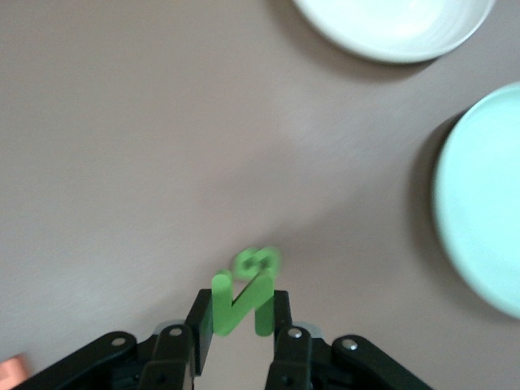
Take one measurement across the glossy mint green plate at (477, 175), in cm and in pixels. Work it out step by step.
Real span ≈ 15.5 cm
Opposite edges: (476, 104), (476, 292)
Apparent span = 292 − 104 = 188 px
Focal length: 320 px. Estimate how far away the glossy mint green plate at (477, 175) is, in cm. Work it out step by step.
Distance from the camera = focal length × real span ÷ apparent span = 320 × 15.5 ÷ 188 = 26.4 cm
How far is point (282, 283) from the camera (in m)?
0.248
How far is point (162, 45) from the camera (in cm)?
25.2
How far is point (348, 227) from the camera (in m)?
0.259
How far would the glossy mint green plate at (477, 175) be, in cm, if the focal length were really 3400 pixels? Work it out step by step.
Distance from the camera = focal length × real span ÷ apparent span = 3400 × 15.5 ÷ 188 = 280.3 cm
